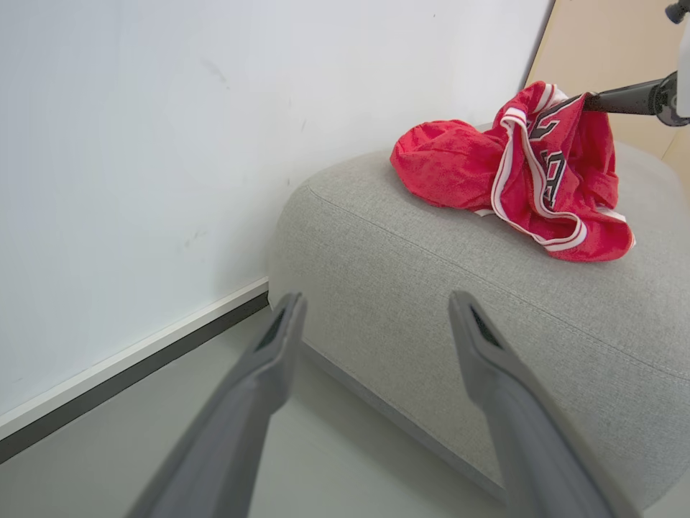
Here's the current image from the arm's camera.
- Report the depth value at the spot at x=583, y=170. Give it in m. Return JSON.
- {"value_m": 0.382}
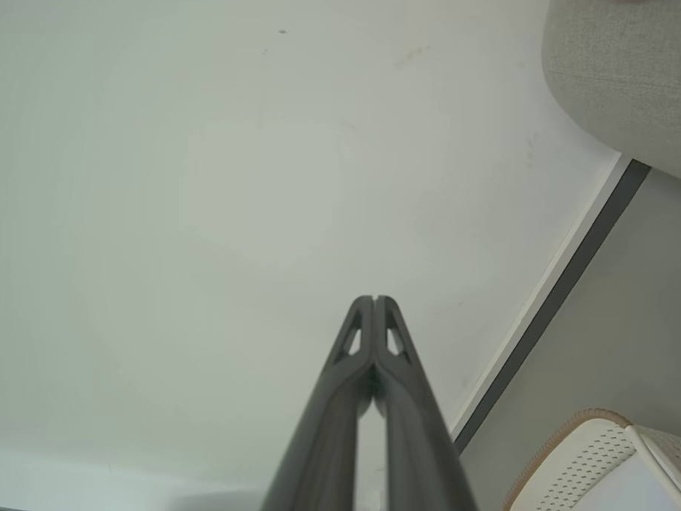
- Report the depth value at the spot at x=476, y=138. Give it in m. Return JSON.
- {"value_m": 0.442}
